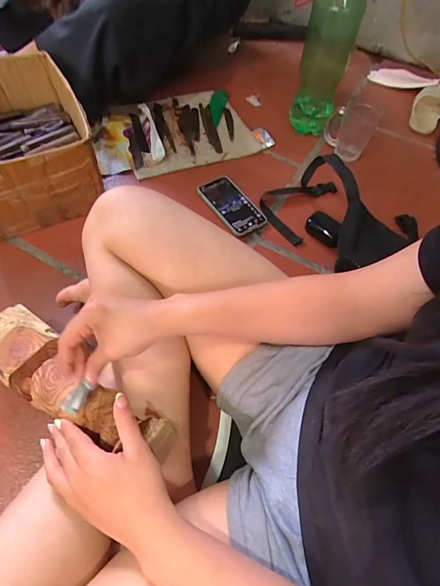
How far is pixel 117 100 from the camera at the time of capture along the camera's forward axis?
0.89 metres

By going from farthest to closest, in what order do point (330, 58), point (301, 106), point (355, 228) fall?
1. point (301, 106)
2. point (330, 58)
3. point (355, 228)

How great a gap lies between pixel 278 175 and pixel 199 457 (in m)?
0.63

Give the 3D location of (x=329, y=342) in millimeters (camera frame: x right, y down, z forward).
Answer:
(125, 56, 386)

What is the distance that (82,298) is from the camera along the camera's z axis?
53.0cm

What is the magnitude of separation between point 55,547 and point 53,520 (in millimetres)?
23

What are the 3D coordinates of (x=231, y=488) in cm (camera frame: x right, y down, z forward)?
(1.2, 21.3, 36.8)

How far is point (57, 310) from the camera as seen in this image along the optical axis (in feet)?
1.90

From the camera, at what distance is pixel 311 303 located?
36.2 centimetres

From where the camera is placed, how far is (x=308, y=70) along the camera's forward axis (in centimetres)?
79.3

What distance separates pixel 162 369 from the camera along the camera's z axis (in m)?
0.41

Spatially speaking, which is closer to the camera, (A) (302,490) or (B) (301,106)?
(A) (302,490)

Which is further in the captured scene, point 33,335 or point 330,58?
point 330,58

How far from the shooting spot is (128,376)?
41.5 centimetres

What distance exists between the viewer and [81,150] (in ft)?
1.92

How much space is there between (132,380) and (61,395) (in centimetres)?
7.9

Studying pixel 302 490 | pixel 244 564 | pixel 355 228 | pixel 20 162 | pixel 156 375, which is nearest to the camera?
pixel 244 564

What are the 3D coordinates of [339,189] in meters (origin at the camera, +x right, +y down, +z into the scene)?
(0.276, -0.240, 0.783)

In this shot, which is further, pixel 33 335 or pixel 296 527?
pixel 33 335

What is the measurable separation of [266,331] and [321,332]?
0.195ft

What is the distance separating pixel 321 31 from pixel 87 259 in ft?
2.34

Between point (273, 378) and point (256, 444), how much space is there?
8.6 cm

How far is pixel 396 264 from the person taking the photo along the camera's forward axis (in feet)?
1.08
